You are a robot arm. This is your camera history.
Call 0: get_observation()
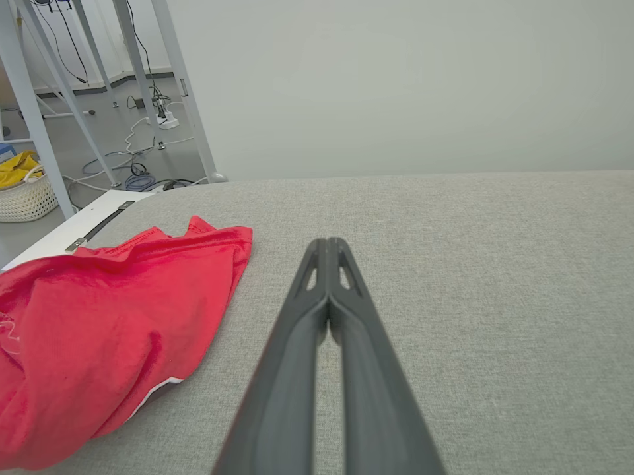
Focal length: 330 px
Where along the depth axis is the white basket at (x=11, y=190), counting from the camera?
Looks like 1.024 meters.

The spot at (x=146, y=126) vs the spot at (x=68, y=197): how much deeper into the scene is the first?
That's about 0.842 meters.

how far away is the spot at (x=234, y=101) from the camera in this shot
The camera is 0.633 meters from the spot at (x=234, y=101).

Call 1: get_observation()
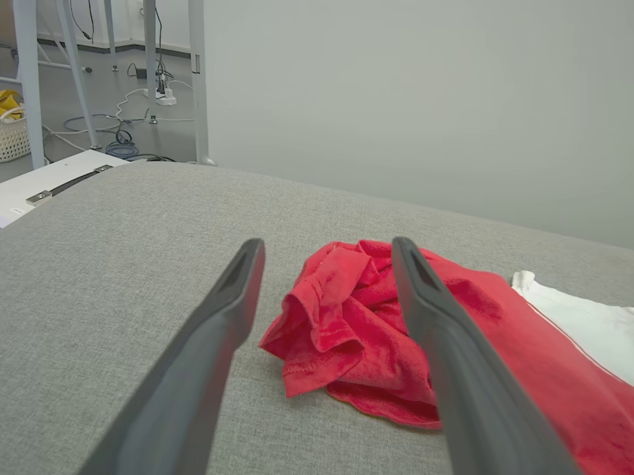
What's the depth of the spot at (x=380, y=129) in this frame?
It's 0.611 meters away.

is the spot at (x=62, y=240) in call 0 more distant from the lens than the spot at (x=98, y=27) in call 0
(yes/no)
No.

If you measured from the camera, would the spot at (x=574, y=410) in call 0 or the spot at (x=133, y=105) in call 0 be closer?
The spot at (x=574, y=410) in call 0, it seems.

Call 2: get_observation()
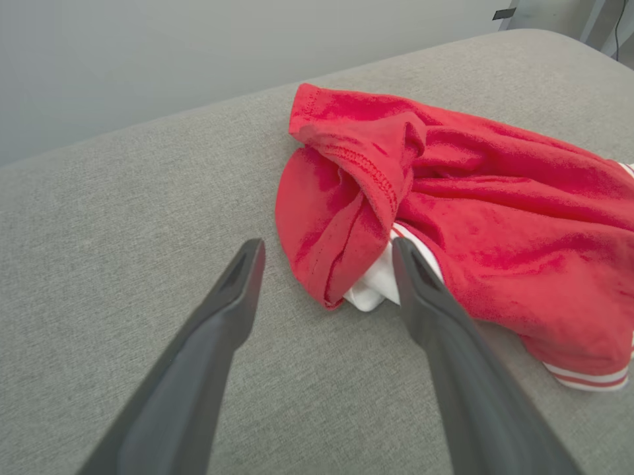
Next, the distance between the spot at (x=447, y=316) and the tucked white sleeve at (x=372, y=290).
Just about 0.102 meters.

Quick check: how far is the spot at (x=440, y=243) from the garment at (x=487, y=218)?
Roughly 0.043 meters.

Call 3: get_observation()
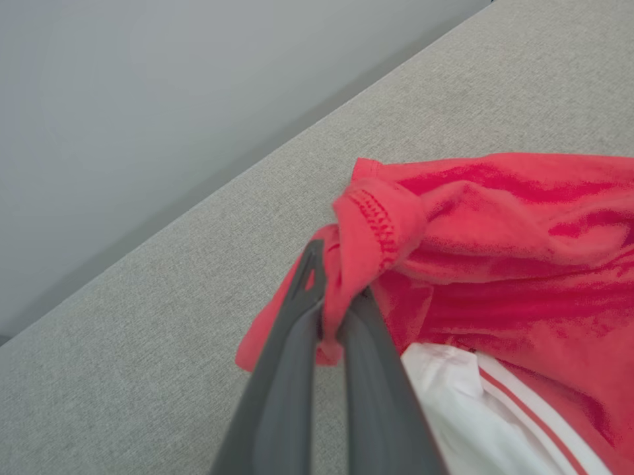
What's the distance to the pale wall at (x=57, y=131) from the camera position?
About 0.342 meters from the camera.

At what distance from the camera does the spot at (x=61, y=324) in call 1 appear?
Maybe 0.222 meters.

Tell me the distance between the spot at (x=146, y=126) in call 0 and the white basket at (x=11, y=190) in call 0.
roughly 0.933 meters

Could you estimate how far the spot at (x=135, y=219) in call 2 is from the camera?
Approximately 0.232 meters.

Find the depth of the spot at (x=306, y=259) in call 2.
The depth is 0.186 meters.

